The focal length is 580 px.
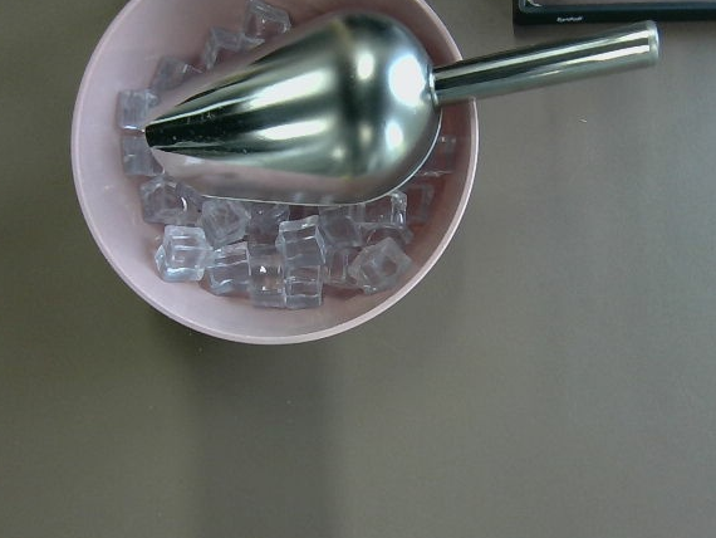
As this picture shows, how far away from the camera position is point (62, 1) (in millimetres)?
394

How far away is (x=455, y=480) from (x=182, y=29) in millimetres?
310

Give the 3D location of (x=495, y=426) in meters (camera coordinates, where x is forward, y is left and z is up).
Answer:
(0.365, -0.087, -0.100)

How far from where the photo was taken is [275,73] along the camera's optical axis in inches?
10.83

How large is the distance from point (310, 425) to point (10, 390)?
0.20 m

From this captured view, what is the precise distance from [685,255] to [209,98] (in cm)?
29.9

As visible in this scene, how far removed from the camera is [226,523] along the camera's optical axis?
0.37 m

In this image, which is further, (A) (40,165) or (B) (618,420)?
(A) (40,165)

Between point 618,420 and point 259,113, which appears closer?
point 259,113

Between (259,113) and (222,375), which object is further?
(222,375)

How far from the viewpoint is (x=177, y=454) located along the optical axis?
1.233 feet

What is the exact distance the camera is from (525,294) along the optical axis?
1.205ft

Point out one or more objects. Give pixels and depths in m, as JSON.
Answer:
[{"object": "pink ice bowl", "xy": [278, 312], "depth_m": 0.325}]

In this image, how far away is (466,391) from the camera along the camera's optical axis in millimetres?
367

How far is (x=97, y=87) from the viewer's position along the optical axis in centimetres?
29.5

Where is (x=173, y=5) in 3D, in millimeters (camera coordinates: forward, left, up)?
(304, 95, 137)

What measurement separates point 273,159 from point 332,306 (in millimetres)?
88

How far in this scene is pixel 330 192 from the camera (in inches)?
11.36
